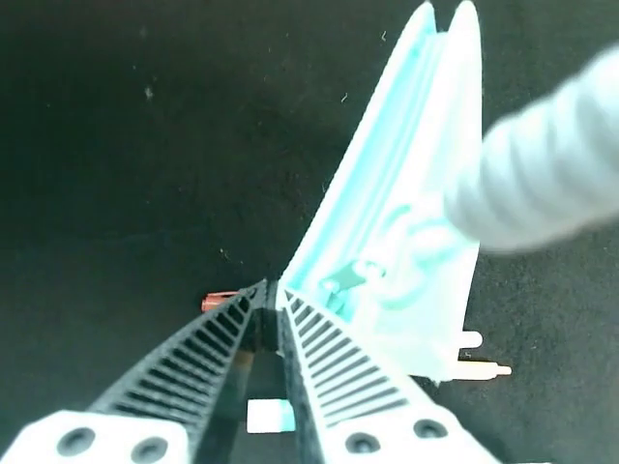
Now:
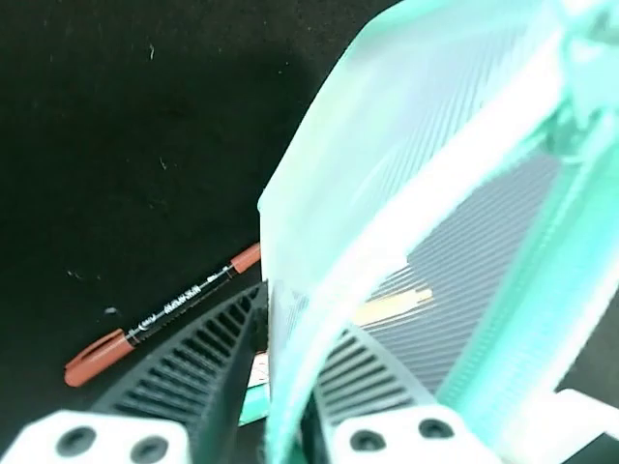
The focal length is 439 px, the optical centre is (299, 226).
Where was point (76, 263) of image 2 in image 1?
[241, 221]
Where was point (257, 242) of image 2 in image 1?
hidden
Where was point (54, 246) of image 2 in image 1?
[229, 199]
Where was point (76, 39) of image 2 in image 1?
[315, 35]
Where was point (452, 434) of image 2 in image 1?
on the gripper
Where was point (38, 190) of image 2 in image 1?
[234, 148]
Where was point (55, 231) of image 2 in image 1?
[235, 188]
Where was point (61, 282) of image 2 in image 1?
[222, 232]
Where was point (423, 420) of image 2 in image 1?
on the gripper
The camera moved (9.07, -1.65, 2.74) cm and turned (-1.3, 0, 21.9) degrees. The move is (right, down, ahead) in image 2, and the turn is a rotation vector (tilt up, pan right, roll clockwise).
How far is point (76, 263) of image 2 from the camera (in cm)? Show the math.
Same point in image 1: (241, 221)
Lens distortion: small
Without the rotation = (241, 221) rotated by (1.3, 0, -21.9) degrees = (241, 233)
Parallax in x = 241 - 76 = 165 px
Pixels from centre = 241 - 299 = -58 px
Depth = (focal length * move right - pixels from centre * move ahead) / parallax = (439 * 9.07 - (-58) * 2.74) / 165 = (3981.73 - (-158.92)) / 165 = 4140.65 / 165 = 25.1 cm
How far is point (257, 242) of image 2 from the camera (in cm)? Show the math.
Same point in image 1: hidden, so can't triangulate
Depth by eye ~ 26.5 cm
